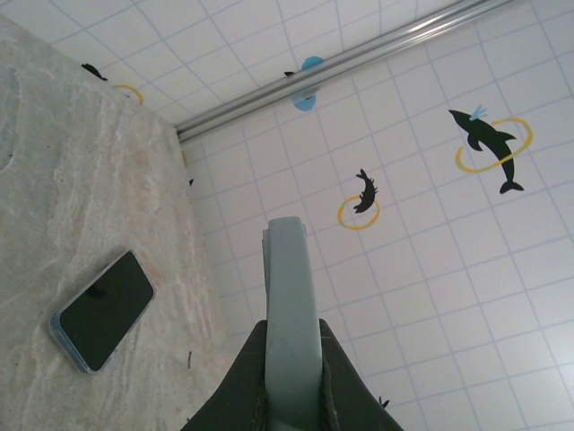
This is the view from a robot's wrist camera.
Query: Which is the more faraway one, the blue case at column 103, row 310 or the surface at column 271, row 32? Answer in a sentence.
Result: The surface at column 271, row 32 is the farther one.
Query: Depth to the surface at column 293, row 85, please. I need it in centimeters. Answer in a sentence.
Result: The camera is 71.0 cm from the surface at column 293, row 85.
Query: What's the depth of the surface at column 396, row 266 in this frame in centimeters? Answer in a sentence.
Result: The depth is 65.2 cm.
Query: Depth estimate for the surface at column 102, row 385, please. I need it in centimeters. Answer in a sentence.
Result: The camera is 35.0 cm from the surface at column 102, row 385.
